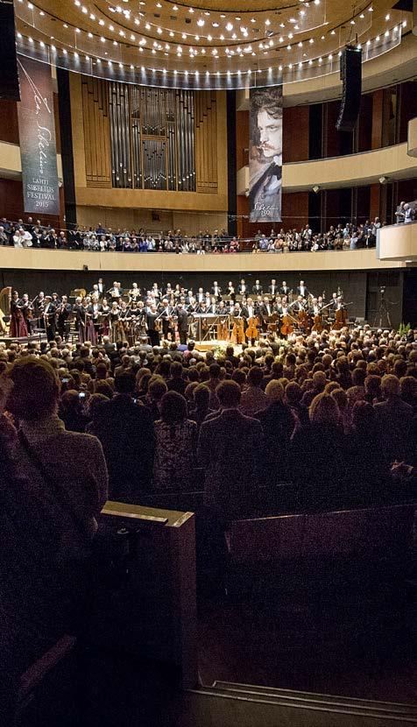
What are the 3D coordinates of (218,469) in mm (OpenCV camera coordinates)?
(70, 732, 3484)

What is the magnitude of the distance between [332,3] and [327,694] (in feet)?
58.4

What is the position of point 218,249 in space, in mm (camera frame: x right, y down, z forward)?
(432, -4905, 21562)

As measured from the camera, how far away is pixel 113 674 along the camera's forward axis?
2025mm

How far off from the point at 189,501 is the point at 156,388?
1425 millimetres

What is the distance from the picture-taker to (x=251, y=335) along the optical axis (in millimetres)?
15781

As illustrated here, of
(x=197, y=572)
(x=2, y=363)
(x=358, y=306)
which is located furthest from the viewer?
(x=358, y=306)

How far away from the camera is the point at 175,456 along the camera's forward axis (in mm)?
4066

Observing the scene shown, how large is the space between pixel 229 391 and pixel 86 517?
1.80m

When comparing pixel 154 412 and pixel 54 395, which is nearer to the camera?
pixel 54 395

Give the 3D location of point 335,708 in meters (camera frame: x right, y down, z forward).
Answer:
(0.46, 1.25, 1.82)

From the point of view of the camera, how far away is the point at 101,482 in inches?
81.4

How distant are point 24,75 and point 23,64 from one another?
1.03ft

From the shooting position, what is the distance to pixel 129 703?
73.1 inches

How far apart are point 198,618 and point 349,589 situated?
3.30 feet

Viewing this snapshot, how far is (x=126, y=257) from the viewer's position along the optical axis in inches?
792

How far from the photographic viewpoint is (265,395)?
183 inches

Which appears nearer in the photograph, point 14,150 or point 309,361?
point 309,361

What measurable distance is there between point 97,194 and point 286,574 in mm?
21519

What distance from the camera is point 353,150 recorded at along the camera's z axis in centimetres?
2286

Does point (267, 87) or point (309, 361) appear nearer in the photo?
point (309, 361)

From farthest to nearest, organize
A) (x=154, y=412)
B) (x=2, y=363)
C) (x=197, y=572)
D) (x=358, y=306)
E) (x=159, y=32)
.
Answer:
1. (x=358, y=306)
2. (x=159, y=32)
3. (x=2, y=363)
4. (x=154, y=412)
5. (x=197, y=572)

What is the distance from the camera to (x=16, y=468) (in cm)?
194
